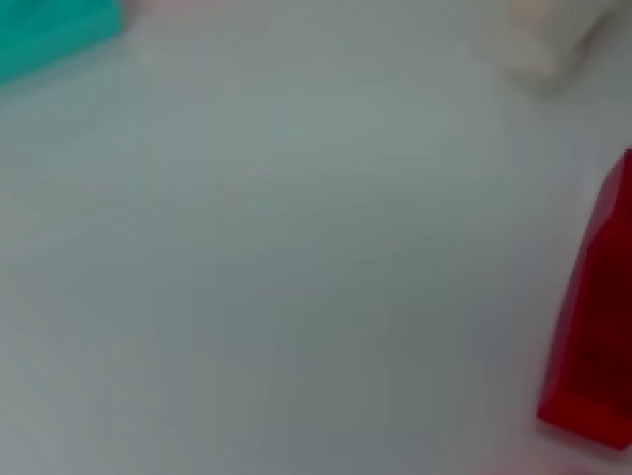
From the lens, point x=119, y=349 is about 202 millimetres away.
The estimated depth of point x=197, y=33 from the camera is 221 millimetres.
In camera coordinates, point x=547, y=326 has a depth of 213 millimetres.
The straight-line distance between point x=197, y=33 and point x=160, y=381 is 63 millimetres.
